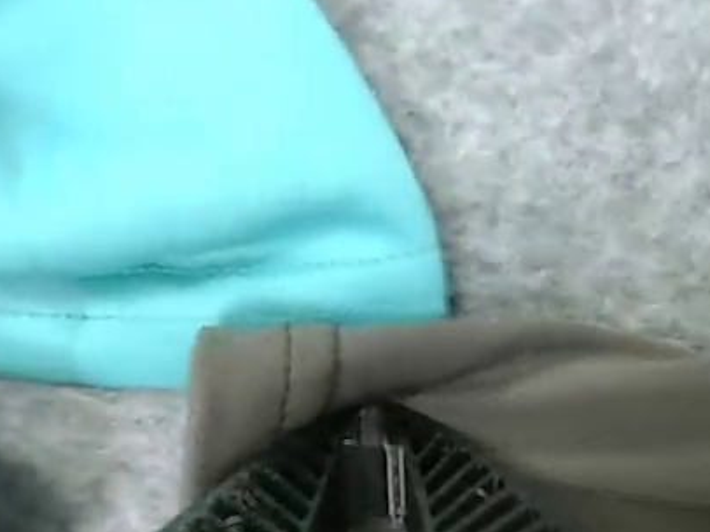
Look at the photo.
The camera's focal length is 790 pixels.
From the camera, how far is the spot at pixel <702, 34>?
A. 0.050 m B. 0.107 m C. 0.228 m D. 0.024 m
B
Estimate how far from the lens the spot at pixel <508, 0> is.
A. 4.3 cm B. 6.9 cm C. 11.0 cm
C
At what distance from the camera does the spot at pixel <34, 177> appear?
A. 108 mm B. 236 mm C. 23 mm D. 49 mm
A
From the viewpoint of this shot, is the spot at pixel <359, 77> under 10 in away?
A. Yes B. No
A
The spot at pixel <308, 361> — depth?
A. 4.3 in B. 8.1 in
A
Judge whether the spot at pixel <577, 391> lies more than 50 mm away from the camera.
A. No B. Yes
B
